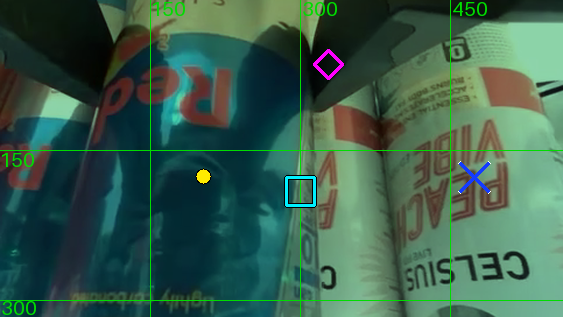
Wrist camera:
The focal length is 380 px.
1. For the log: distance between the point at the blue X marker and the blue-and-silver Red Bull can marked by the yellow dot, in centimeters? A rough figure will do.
9
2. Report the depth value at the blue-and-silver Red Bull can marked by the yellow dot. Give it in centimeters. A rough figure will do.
7
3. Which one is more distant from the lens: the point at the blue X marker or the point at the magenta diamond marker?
point at the blue X marker
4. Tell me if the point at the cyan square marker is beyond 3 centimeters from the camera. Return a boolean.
True
